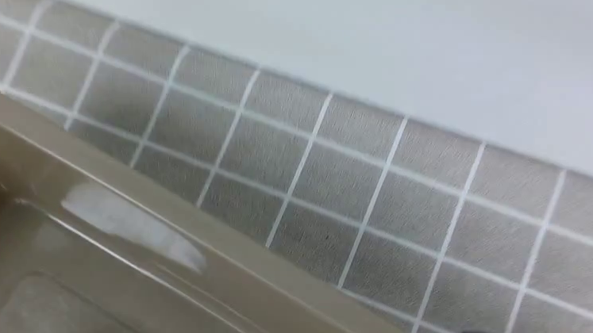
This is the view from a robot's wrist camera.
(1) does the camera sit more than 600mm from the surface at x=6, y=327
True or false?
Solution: False
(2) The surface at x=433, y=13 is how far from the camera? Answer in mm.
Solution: 322mm
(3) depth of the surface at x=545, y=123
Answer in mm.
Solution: 387mm
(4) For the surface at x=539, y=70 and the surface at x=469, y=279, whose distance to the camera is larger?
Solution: The surface at x=469, y=279
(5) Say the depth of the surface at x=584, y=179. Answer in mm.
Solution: 430mm
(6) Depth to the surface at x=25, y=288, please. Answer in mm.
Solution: 409mm
